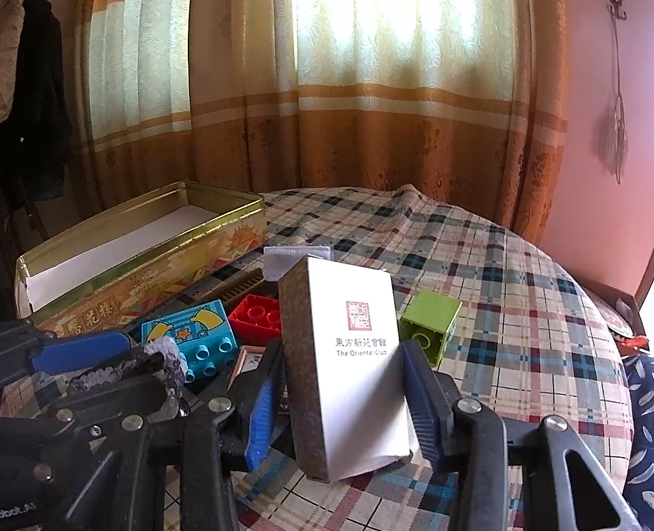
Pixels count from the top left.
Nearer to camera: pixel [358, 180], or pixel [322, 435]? Pixel [322, 435]
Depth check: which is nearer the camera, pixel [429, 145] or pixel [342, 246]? Pixel [342, 246]
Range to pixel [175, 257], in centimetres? Approximately 24cm
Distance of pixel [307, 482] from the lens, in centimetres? Approximately 12cm
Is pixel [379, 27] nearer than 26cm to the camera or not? No
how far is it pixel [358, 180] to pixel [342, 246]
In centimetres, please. Approximately 44cm
